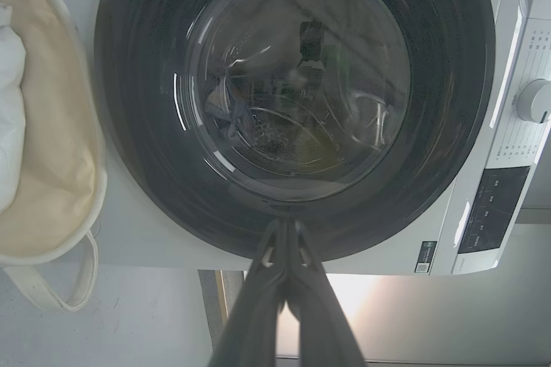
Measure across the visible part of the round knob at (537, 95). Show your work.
Actual span: about 5.9 cm
Edge pixels: (531, 122), (542, 79)
Span in the image = sqrt((542 - 531)^2 + (122 - 79)^2) = 44 px
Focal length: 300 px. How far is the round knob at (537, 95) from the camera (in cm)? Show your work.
Depth = focal length * actual span / span in the image = 300 * 5.9 / 44 = 40.2 cm
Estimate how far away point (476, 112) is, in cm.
36.9
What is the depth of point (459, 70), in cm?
35.9
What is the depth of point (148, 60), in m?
0.369
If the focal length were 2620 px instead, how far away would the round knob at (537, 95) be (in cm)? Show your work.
Depth = focal length * actual span / span in the image = 2620 * 5.9 / 44 = 351.3 cm
